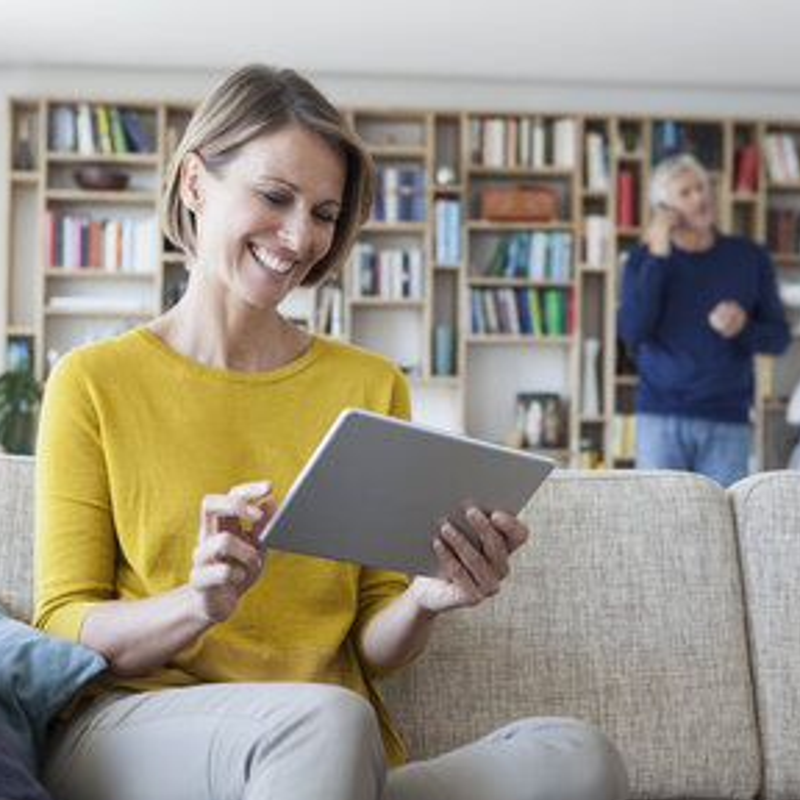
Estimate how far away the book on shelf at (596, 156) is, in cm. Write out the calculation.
Opposite edges: (596, 130), (597, 191)
Physical span ≈ 29.1 cm
Apparent span = sqrt((597 - 596)^2 + (191 - 130)^2) = 61 px
Focal length ≈ 1340 px
Distance from the camera = focal length * physical span / apparent span = 1340 * 29.1 / 61 = 639.2 cm
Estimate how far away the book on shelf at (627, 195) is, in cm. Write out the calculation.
Opposite edges: (625, 168), (625, 229)
Physical span ≈ 28.7 cm
Apparent span = 229 - 168 = 61 px
Distance from the camera = focal length * physical span / apparent span = 1340 * 28.7 / 61 = 630.5 cm
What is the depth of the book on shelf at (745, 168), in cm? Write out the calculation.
Opposite edges: (750, 144), (745, 192)
Physical span ≈ 23.1 cm
Apparent span = sqrt((750 - 745)^2 + (192 - 144)^2) = 48 px
Distance from the camera = focal length * physical span / apparent span = 1340 * 23.1 / 48 = 644.9 cm
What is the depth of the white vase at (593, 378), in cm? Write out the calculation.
Opposite edges: (592, 338), (591, 417)
Physical span ≈ 37.6 cm
Apparent span = sqrt((592 - 591)^2 + (417 - 338)^2) = 79 px
Distance from the camera = focal length * physical span / apparent span = 1340 * 37.6 / 79 = 637.8 cm
